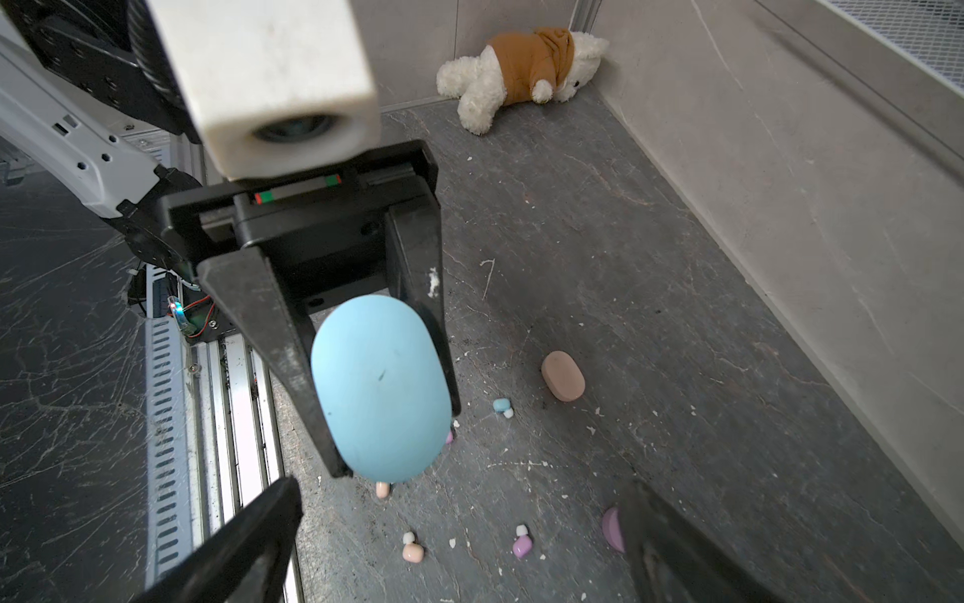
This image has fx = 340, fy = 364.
- the blue charging case at pixel (380, 386) fingertip range (centimeters): 3.8
- the peach case at pixel (563, 376) sideways distance from gripper (centimeters): right: 13.0
- forward fingertip travel left to the peach case at pixel (563, 376) (centimeters): 27.4
